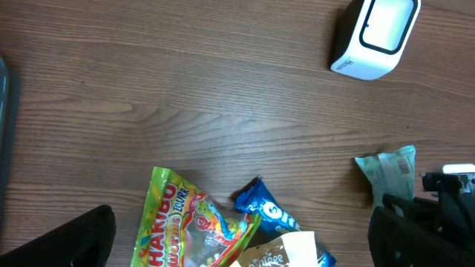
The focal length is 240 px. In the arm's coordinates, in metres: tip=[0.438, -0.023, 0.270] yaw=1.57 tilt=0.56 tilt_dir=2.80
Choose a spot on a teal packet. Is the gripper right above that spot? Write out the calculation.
Teal packet: pixel (388, 167)
Spot straight below the gripper: (199, 167)
Gap right in the image ≈ 0.293 m
Gap up in the image ≈ 0.001 m
Image right, in the arm's axes = (cos(yaw), sin(yaw)) = (cos(1.57), sin(1.57)) = (0.001, 1.000)
Image up, in the arm's axes = (-sin(yaw), cos(yaw)) = (-1.000, 0.001)
Move = gap right × image right + gap up × image up = 0.293 × (0.001, 1.000) + 0.001 × (-1.000, 0.001) = (-0.001, 0.293) m
Target = tip + move = (0.438, -0.023) + (-0.001, 0.293) = (0.437, 0.270) m
Length of the move = √((-0.001)² + 0.293²) = 0.293 m
Lined up (within 0.02 m)? 0.293 ≥ 0.02, so no
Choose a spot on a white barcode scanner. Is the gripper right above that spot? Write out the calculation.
White barcode scanner: pixel (376, 22)
Spot straight below the gripper: (199, 167)
Gap right in the image ≈ 0.246 m
Gap up in the image ≈ 0.215 m
Image right, in the arm's axes = (cos(yaw), sin(yaw)) = (cos(1.57), sin(1.57)) = (0.001, 1.000)
Image up, in the arm's axes = (-sin(yaw), cos(yaw)) = (-1.000, 0.001)
Move = gap right × image right + gap up × image up = 0.246 × (0.001, 1.000) + 0.215 × (-1.000, 0.001) = (-0.215, 0.246) m
Target = tip + move = (0.438, -0.023) + (-0.215, 0.246) = (0.223, 0.223) m
Length of the move = √((-0.215)² + 0.246²) = 0.327 m
Lined up (within 0.02 m)? 0.327 ≥ 0.02, so no
